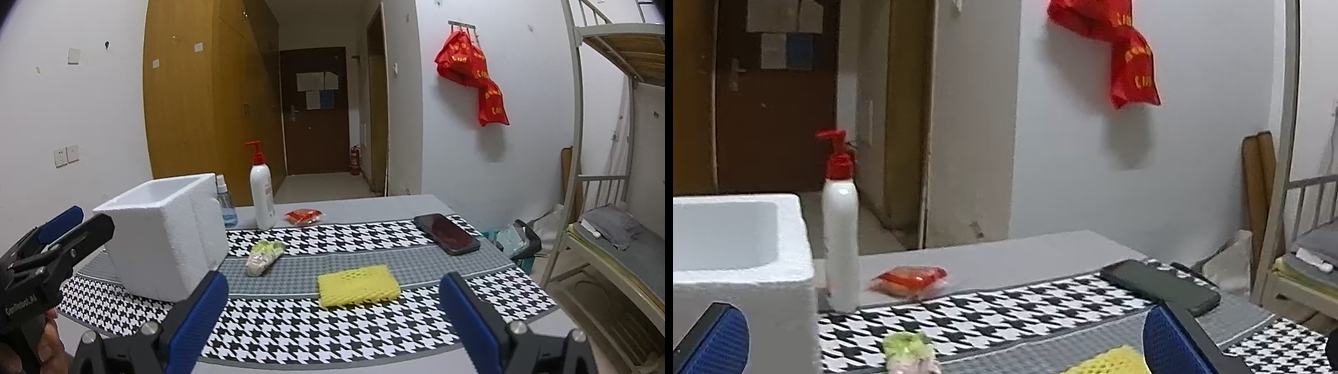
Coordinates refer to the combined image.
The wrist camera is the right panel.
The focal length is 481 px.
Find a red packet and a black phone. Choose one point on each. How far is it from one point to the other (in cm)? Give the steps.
Red packet: at (911, 279), depth ≈ 56.0 cm
Black phone: at (1164, 286), depth ≈ 56.5 cm
Difference in the image plane ≈ 32.6 cm
Depth difference = 56.5 − 56.0 = 0.5 cm
Distance = √(difference in the image plane² + depth difference²) = √(32.6² + 0.5²) = 32.6 cm
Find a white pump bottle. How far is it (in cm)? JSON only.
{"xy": [840, 239], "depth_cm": 49.4}
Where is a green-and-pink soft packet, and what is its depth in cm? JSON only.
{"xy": [912, 367], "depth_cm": 36.6}
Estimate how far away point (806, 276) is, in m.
0.222
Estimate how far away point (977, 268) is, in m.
0.654
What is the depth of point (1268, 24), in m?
2.040
